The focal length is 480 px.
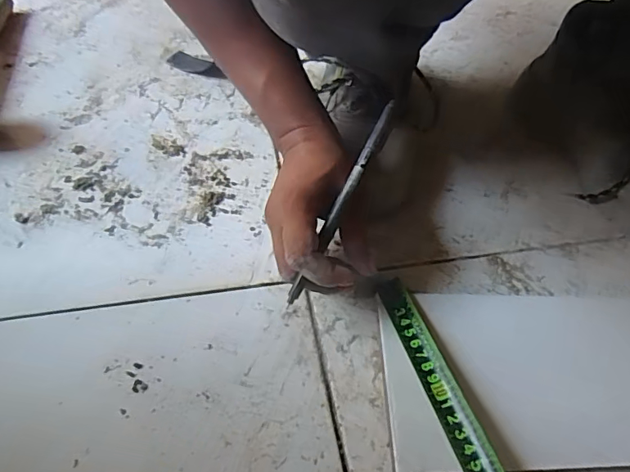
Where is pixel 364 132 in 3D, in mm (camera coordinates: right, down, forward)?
(45, -95, 440)

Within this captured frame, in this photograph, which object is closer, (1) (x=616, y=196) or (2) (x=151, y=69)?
(1) (x=616, y=196)

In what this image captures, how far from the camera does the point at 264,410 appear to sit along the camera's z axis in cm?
33.6

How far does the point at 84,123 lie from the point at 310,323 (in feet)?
1.126

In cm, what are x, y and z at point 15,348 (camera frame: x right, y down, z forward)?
(-22.5, 8.5, 35.5)

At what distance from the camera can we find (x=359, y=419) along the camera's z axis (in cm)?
33.6

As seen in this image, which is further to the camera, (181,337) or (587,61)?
(587,61)

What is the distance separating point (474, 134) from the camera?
536 mm

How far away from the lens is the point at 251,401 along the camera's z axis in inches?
13.36

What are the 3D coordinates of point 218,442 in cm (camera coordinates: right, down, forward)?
(-6.6, 13.9, 32.1)

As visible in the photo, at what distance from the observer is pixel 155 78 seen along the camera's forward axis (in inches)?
22.73

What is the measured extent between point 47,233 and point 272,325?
0.222 meters

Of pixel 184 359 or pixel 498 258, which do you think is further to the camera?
pixel 498 258

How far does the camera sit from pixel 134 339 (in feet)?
1.186

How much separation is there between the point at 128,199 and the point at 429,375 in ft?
1.025

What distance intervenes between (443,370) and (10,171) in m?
0.441

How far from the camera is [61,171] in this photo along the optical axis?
46.8 cm

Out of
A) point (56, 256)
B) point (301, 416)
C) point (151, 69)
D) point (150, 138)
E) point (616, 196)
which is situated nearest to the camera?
point (301, 416)

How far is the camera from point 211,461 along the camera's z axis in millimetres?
313

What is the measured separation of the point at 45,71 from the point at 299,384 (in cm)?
49.3

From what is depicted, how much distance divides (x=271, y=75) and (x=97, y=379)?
0.846 feet

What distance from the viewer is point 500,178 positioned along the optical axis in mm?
495

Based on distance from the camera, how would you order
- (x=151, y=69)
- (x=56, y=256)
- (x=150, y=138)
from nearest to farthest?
1. (x=56, y=256)
2. (x=150, y=138)
3. (x=151, y=69)
